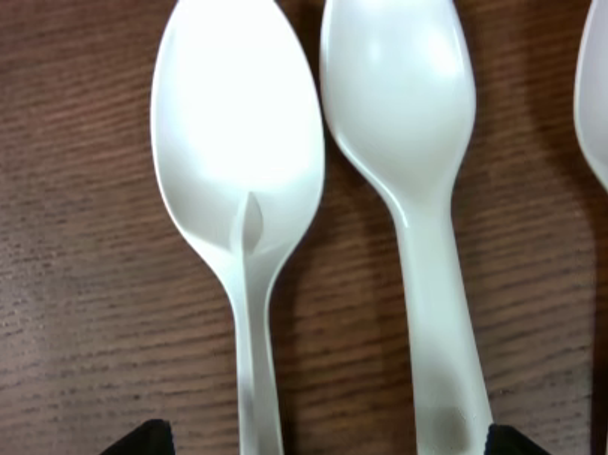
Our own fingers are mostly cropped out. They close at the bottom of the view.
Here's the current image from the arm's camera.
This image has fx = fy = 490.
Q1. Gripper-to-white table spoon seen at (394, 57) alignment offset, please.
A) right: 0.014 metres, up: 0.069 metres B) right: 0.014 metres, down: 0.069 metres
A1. A

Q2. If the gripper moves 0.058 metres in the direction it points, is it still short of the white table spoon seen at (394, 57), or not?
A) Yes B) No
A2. B

